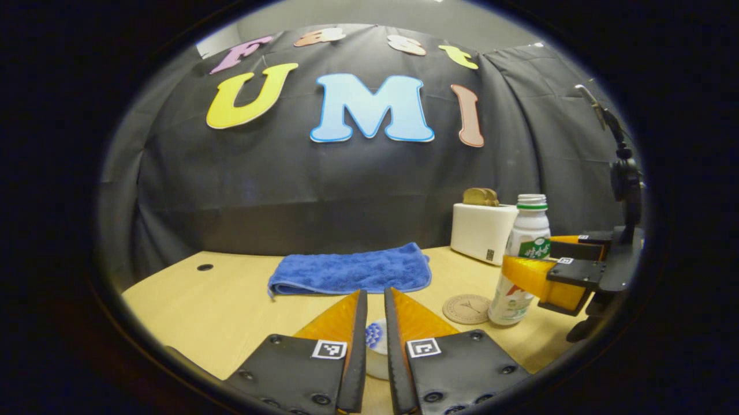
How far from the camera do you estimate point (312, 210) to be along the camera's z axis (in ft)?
1.598

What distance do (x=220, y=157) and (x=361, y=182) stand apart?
45.2 centimetres

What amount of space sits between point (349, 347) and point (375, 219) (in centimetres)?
46.5

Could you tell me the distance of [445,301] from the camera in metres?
0.254

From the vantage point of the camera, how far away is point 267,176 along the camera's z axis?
1.473 ft

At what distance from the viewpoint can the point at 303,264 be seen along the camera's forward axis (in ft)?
1.229

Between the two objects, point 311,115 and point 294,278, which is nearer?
point 294,278

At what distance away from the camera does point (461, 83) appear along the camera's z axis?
48.9 centimetres

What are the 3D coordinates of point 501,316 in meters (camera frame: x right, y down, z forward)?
(0.163, 0.150, 0.143)

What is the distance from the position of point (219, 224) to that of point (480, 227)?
74.6cm

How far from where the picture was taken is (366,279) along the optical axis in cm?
33.5

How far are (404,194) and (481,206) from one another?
0.729 feet

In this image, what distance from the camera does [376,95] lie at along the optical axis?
18.82 inches

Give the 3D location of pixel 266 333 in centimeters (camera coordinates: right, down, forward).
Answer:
(-14.5, 19.8, 16.9)

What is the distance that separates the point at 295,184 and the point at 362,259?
28.7 centimetres

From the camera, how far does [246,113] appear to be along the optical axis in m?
0.393

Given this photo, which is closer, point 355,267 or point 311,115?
point 355,267

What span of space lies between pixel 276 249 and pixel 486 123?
0.868 metres

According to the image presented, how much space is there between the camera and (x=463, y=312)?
209mm

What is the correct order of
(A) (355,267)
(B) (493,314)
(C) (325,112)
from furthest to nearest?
(C) (325,112) > (A) (355,267) > (B) (493,314)

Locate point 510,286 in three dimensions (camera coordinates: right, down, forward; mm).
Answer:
(153, 96, 138)

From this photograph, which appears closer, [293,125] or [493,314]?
[493,314]

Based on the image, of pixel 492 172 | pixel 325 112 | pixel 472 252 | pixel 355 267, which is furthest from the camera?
pixel 492 172
